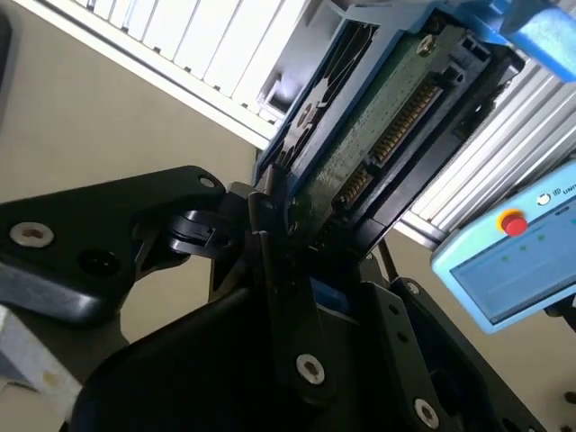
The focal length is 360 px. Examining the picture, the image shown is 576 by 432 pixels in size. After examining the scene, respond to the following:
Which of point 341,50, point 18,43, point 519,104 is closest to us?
point 341,50

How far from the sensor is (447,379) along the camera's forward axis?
0.092m

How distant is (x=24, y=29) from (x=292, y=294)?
1.513 m

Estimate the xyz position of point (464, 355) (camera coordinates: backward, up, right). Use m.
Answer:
(-0.092, -0.036, 0.046)

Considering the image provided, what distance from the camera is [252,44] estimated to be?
41.8 cm

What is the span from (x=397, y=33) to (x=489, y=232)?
471 mm

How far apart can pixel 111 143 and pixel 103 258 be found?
4.763ft

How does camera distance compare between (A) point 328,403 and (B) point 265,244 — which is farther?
(B) point 265,244

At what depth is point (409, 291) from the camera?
112 millimetres

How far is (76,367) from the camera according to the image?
56 millimetres

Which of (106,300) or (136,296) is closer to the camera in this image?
(106,300)

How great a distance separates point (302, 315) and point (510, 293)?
604 millimetres

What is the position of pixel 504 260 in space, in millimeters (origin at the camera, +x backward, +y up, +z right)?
(-527, -62, 323)

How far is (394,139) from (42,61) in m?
1.491

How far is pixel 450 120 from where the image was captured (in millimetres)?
93

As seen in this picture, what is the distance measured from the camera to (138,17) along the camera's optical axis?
405 mm

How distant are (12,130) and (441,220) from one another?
152.0 centimetres

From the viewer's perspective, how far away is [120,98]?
4.133ft

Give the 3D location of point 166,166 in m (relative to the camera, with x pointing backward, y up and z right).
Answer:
(-1.381, 0.207, -0.475)

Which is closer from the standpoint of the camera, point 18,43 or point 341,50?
point 341,50

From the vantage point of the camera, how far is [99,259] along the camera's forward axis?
67 millimetres

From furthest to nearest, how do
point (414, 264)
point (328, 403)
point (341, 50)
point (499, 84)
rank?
1. point (414, 264)
2. point (341, 50)
3. point (499, 84)
4. point (328, 403)

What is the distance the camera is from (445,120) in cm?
9.3
